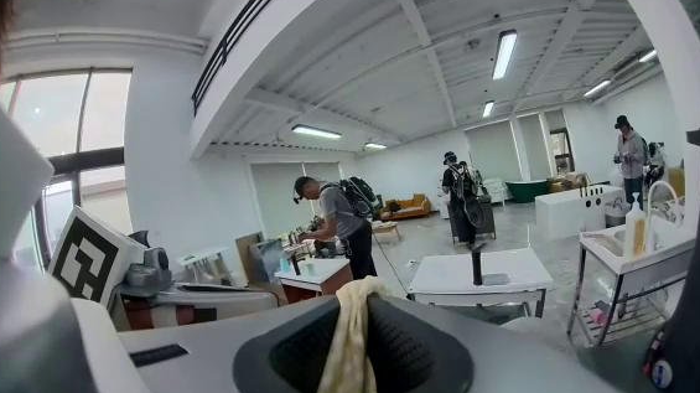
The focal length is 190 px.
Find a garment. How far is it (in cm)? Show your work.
Position in the image: (335, 203)
Endpoints: (323, 187), (353, 231)
Size in pixels = √((353 − 323)² + (231 − 187)²) = 53 px
True size ≈ 47.4 cm
Distance = focal length × true size / size in pixels = 190 × 47.4 / 53 = 169.9 cm
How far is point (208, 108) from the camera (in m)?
1.794
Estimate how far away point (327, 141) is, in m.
4.712
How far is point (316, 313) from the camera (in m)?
0.084
